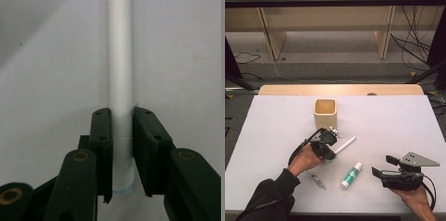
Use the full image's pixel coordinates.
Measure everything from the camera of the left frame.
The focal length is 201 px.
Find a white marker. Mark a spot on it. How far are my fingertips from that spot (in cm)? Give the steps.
Where the fingertips would meet: at (121, 123), depth ~ 11.4 cm
White marker: at (119, 69), depth ~ 9.2 cm
Forward = object depth - fingertip depth = 9.2 - 11.4 = -2.2 cm
Right of the fingertips ~ -0.3 cm
Down from the fingertips ~ -2.6 cm
Total distance = sqrt(forward**2 + right**2 + down**2) = sqrt((-2.2)**2 + (-0.3)**2 + (-2.6)**2) = 3.4 cm
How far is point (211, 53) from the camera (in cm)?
11.7
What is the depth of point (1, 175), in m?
0.110
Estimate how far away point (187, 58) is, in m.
0.117
